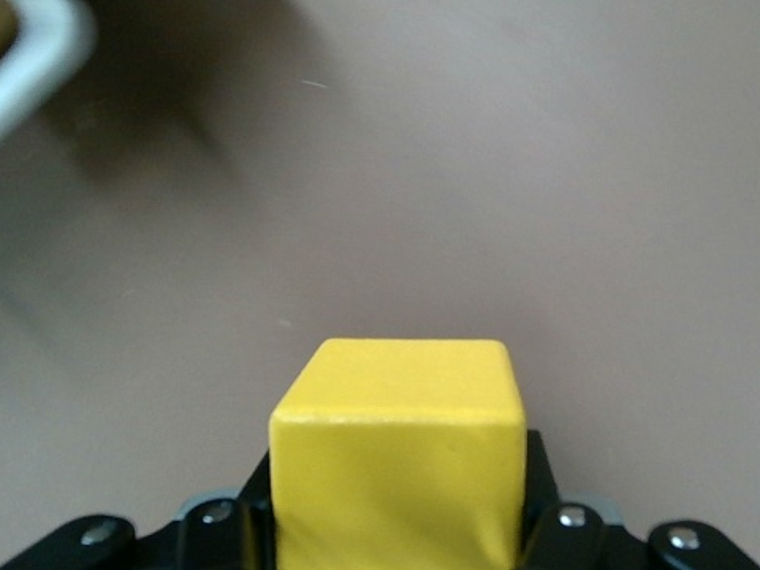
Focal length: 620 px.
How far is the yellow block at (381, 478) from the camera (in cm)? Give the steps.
True span: about 5.2 cm
Edges: (273, 478), (523, 478)
Span in the image = 523 - 273 = 250 px
Depth = focal length * true span / span in the image = 620 * 5.2 / 250 = 12.9 cm
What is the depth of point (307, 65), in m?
0.36
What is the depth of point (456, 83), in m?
0.35
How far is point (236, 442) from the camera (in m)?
0.38
